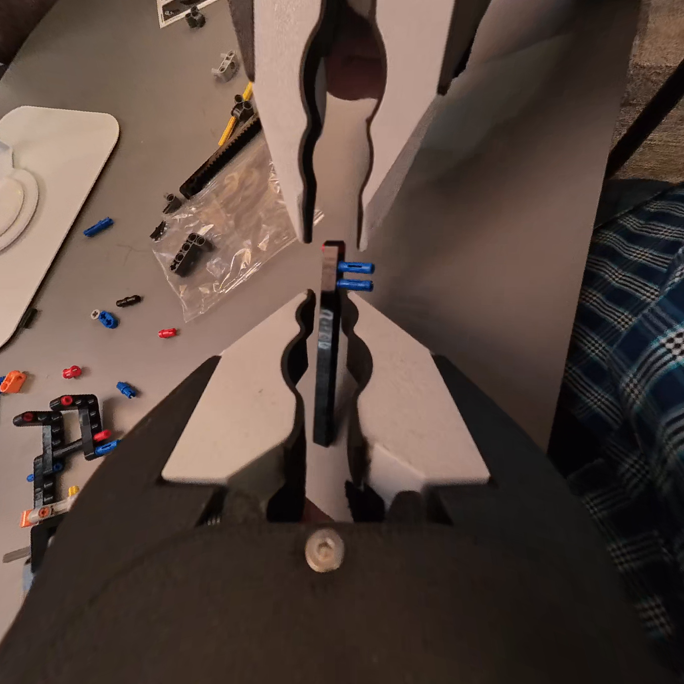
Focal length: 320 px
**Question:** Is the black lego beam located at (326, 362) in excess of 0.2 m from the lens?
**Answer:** no

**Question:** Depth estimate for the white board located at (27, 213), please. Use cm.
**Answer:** 25.1

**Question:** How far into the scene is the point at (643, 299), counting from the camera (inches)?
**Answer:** 7.3

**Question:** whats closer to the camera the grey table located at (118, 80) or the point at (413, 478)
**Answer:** point at (413, 478)

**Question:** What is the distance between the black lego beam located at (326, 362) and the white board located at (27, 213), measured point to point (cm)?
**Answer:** 29.9

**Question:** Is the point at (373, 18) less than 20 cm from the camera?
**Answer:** yes

